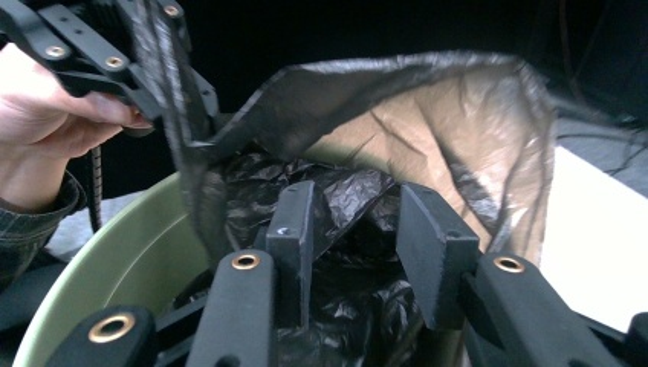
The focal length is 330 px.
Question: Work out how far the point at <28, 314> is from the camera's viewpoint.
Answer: 16.0 inches.

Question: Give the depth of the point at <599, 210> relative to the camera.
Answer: 14.8 inches.

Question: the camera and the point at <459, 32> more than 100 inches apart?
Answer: No.

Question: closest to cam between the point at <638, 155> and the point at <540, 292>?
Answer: The point at <540, 292>.

